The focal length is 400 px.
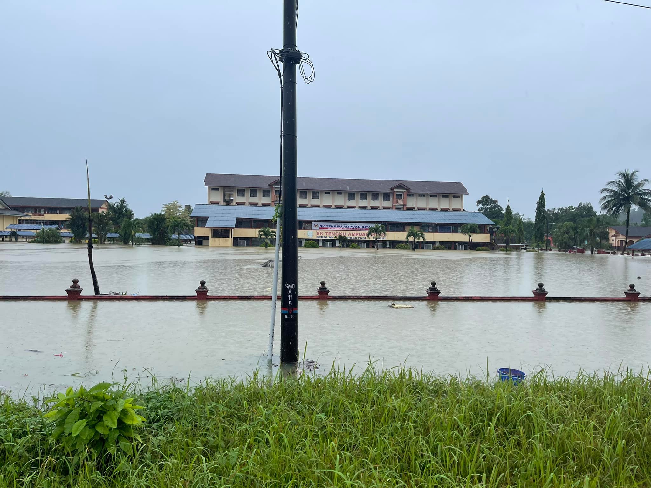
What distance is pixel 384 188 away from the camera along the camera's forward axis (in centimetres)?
6956

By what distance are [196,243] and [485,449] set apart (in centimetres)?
5836

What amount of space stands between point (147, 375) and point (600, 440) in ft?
15.7

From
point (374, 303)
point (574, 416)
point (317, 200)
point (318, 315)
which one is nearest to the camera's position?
point (574, 416)

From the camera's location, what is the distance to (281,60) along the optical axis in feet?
17.6

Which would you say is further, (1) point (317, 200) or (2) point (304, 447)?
(1) point (317, 200)

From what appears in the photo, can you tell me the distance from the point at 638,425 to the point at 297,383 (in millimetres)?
2974

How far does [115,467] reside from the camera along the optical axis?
2.78m

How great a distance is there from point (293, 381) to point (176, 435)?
139 cm

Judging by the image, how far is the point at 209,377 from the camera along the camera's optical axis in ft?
16.3

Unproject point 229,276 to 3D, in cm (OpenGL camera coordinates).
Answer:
(-430, -145, -1798)

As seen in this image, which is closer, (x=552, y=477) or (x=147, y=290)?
(x=552, y=477)

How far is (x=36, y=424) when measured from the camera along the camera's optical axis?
10.3 ft

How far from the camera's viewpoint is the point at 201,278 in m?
17.3

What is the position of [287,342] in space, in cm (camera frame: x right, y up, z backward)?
(-52, -135, -555)

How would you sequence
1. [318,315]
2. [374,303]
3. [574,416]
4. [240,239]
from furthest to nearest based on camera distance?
[240,239] → [374,303] → [318,315] → [574,416]

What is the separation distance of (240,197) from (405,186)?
92.0 feet

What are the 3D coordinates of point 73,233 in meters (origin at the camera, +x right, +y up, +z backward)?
(-36.10, 1.57, -57.72)

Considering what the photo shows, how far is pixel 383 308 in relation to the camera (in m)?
10.3

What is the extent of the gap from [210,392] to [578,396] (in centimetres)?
352

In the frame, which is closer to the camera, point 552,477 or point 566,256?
point 552,477

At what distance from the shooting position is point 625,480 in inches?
106

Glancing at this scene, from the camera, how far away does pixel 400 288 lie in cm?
1480
